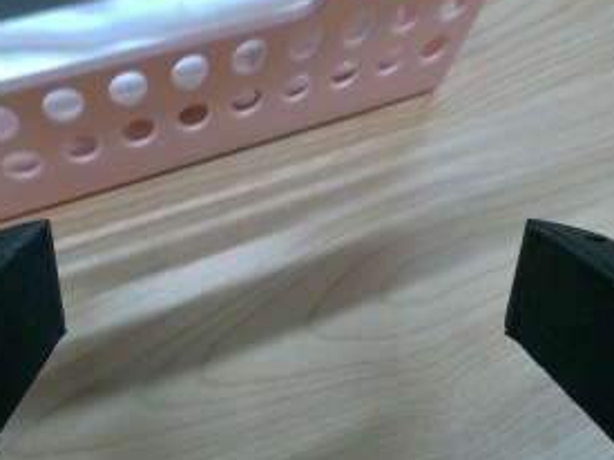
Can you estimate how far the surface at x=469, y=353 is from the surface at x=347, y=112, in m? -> Around 0.079 m, point to point.
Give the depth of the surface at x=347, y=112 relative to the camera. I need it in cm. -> 15.6 cm from the camera.
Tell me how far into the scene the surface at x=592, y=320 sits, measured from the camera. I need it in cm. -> The surface at x=592, y=320 sits about 8.0 cm away.
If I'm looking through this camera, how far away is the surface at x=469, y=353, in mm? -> Roughly 126 mm.
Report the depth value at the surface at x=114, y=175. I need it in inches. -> That's 5.1 in.
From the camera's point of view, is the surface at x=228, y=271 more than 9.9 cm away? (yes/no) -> yes
